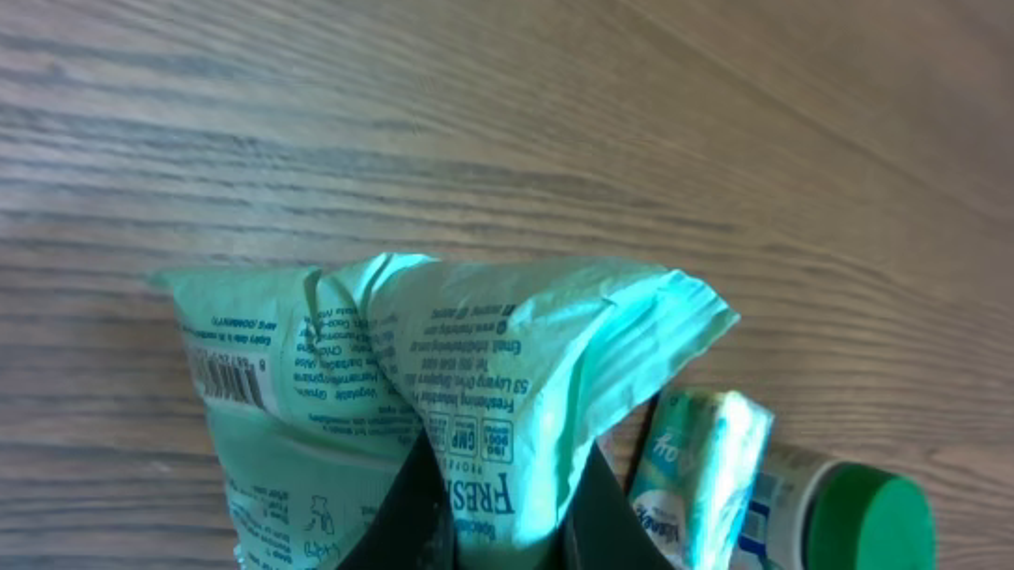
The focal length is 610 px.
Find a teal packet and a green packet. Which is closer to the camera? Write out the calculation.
Teal packet: at (708, 436), depth ≈ 26.7 cm
Green packet: at (505, 356), depth ≈ 7.1 cm
Compare the depths: 7.1 < 26.7
Closer to the camera: green packet
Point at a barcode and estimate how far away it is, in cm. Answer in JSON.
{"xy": [226, 376], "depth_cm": 10.3}
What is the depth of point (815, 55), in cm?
39.9
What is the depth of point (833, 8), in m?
0.415
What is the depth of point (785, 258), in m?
0.367
